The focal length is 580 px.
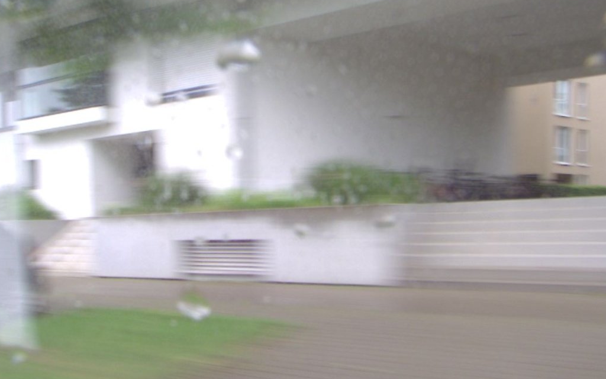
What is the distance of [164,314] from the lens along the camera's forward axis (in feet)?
24.1

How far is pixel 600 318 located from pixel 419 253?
3.77 meters

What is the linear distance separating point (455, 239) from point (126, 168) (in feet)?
36.3

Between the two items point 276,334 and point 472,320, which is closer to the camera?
point 276,334

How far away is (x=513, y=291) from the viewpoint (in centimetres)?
878

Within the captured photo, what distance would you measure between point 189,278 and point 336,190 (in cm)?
365

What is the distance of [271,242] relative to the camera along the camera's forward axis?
10.6 metres

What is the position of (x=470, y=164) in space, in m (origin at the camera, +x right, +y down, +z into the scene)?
(5.61, -0.76, 20.54)

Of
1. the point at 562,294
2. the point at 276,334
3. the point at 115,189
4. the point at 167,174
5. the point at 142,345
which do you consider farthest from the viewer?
the point at 115,189

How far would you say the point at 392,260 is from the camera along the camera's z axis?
9872mm

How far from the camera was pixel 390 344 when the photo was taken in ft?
19.2

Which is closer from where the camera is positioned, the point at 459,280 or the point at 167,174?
the point at 459,280

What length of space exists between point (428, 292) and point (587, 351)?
3.92 meters

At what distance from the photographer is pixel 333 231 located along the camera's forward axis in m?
10.1

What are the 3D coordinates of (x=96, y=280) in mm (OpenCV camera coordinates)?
(-4676, 1978, 12640)

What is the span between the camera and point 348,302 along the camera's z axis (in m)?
8.61

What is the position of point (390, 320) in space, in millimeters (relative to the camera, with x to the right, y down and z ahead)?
(1035, 1519, 6997)

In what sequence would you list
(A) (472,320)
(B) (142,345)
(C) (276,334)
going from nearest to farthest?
(B) (142,345)
(C) (276,334)
(A) (472,320)

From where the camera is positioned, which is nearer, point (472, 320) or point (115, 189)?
point (472, 320)

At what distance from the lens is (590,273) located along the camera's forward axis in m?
8.62

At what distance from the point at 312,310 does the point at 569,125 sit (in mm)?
35533

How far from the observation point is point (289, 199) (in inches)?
485

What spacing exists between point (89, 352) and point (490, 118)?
1854 centimetres
